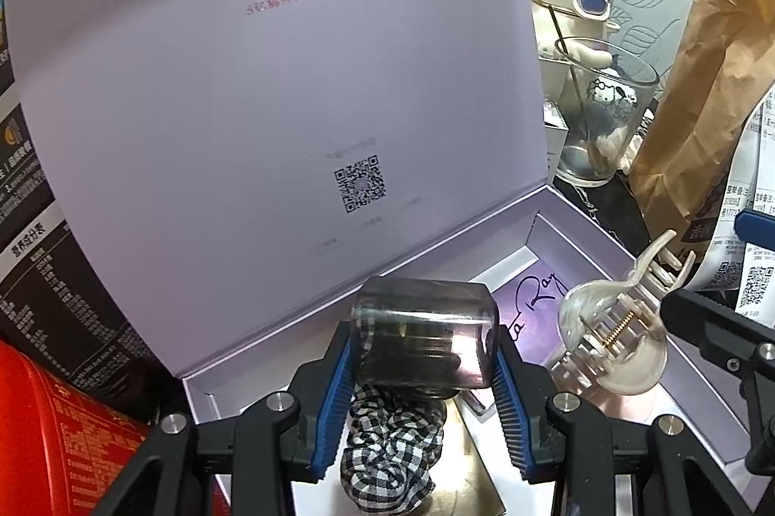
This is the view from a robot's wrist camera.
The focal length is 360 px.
Prompt: How wide is the smoky translucent case near (x=424, y=341), for grasping purposes? Tell me briefly.
Response: About 3.8 centimeters, judging by the image.

